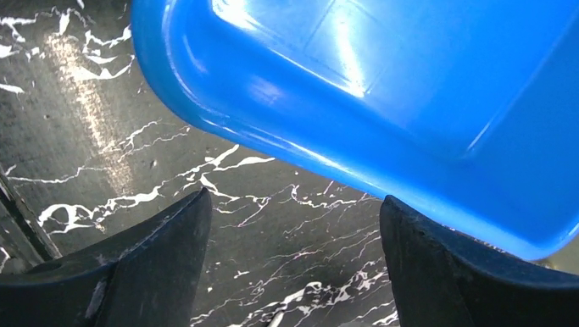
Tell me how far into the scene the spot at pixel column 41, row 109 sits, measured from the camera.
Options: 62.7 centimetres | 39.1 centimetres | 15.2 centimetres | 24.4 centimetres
24.4 centimetres
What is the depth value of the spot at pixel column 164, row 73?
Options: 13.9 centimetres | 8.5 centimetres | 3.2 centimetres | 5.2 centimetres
13.9 centimetres
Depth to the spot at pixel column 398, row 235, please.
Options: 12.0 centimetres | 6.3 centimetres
12.0 centimetres
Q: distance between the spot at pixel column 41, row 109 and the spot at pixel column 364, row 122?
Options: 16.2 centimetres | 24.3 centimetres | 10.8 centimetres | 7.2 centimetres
24.3 centimetres
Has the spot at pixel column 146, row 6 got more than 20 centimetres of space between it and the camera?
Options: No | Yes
No
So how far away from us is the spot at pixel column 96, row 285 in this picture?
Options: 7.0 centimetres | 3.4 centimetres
7.0 centimetres
